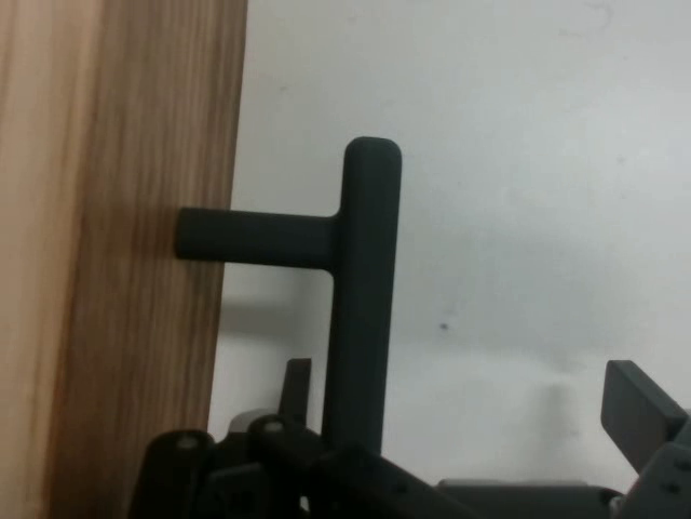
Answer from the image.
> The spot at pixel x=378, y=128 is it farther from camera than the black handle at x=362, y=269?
yes
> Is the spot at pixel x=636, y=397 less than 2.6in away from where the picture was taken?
no
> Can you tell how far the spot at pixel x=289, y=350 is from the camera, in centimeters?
approx. 23.0cm
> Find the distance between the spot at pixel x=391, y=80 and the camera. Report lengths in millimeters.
approx. 240mm
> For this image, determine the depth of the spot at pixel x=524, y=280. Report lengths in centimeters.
approx. 22.9cm
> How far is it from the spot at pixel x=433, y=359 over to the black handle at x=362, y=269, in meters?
approx. 0.096m
